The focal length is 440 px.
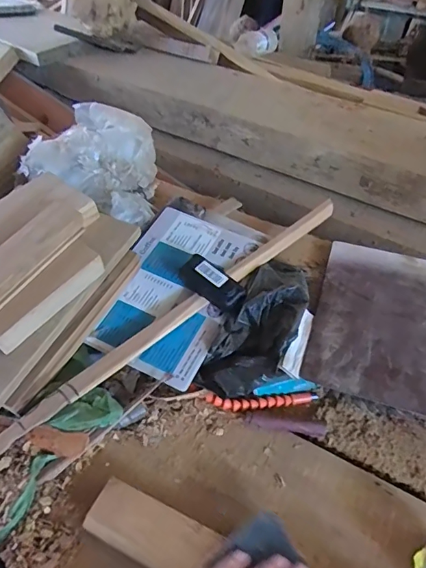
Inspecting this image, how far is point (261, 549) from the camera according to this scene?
48.0 centimetres

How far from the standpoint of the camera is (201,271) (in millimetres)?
680

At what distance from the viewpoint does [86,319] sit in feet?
2.080

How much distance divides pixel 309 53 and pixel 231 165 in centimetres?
91.8

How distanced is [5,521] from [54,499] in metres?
0.055

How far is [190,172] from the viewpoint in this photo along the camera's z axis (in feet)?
4.147

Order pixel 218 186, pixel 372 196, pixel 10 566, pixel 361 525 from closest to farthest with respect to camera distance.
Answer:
pixel 10 566 < pixel 361 525 < pixel 372 196 < pixel 218 186

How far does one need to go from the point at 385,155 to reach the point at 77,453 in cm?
83.1

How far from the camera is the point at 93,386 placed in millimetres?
592

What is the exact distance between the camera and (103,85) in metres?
1.304

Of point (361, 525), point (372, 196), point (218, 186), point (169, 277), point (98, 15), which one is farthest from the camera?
point (98, 15)

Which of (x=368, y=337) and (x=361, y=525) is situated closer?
(x=361, y=525)

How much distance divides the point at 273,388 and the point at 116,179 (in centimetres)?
47.0

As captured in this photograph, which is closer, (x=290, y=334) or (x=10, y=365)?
(x=10, y=365)

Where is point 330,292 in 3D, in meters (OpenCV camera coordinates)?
(0.187, 0.014, 0.704)

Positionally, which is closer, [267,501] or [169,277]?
[267,501]

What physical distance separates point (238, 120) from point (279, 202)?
23.0cm

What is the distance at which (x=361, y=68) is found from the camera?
5.649ft

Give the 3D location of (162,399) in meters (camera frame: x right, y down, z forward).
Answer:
(-0.071, 0.163, 0.622)

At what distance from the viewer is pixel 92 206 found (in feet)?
2.175

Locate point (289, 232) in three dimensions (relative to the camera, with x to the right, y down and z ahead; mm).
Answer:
(134, -91, 775)

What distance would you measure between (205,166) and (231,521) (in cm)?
95.2

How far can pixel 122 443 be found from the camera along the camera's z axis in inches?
23.06
